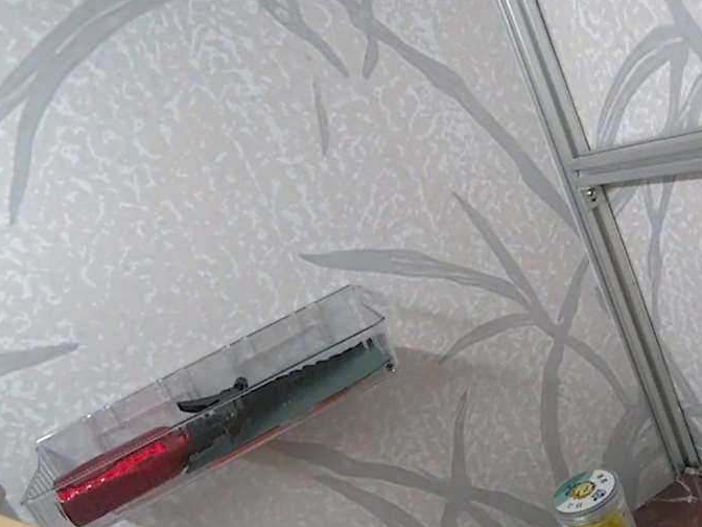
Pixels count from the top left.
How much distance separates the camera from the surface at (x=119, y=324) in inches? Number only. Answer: 30.1
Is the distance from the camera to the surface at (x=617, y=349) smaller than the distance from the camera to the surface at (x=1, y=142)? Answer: no
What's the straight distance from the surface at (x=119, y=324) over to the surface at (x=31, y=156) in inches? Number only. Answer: 6.5
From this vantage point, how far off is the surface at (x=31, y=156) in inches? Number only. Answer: 29.4
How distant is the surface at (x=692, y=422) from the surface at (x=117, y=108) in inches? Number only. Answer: 29.2
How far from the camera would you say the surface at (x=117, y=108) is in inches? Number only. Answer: 29.9
